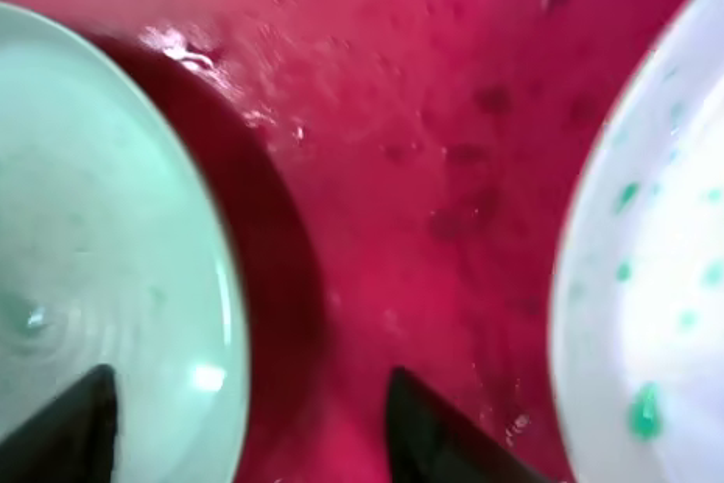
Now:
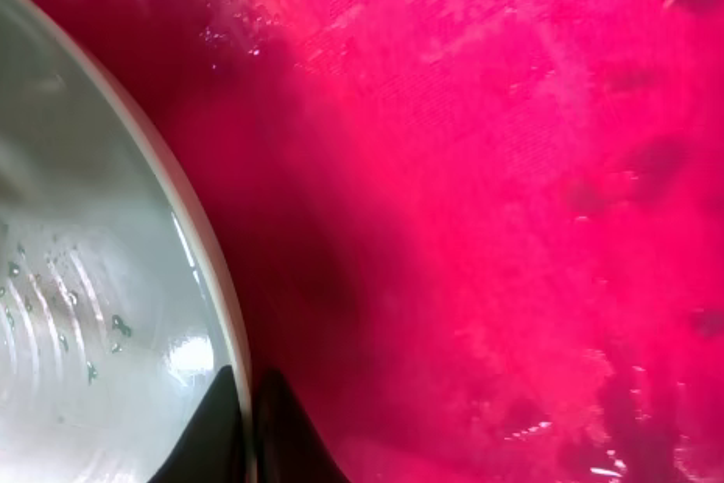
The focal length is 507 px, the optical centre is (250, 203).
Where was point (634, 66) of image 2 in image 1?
[470, 144]
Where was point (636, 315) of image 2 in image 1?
[487, 301]
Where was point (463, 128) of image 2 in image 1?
[374, 181]
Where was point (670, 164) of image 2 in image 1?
[497, 203]
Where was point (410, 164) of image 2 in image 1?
[343, 204]
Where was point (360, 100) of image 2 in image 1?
[311, 163]
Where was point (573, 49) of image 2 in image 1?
[435, 133]
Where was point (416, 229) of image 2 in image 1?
[349, 247]
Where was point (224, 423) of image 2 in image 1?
on the gripper
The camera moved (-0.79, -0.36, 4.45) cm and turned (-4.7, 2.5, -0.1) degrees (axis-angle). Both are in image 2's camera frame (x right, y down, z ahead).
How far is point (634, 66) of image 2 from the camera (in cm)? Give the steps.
In image 1: (470, 144)
Lens distortion: small
With the camera's turn undone = (470, 144) rotated by (4.7, -2.5, 0.1) degrees = (447, 103)
Shift in x = 447 − 634 = -187 px
Pixels from centre = 447 − 250 = 197 px
Depth = (focal length × move right − pixels from centre × move ahead) / shift = (507 × (-0.79) − 197 × 4.45) / (-187) = (-400.53 − 876.65) / (-187) = -1277.18 / (-187) = 6.8 cm
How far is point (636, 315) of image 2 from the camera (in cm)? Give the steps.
In image 1: (487, 301)
Lens distortion: small
With the camera's turn undone = (487, 301) rotated by (4.7, -2.5, 0.1) degrees = (458, 257)
Shift in x = 458 − 636 = -178 px
Pixels from centre = 458 − 250 = 208 px
Depth = (focal length × move right − pixels from centre × move ahead) / shift = (507 × (-0.79) − 208 × 4.45) / (-178) = (-400.53 − 925.6) / (-178) = -1326.13 / (-178) = 7.5 cm
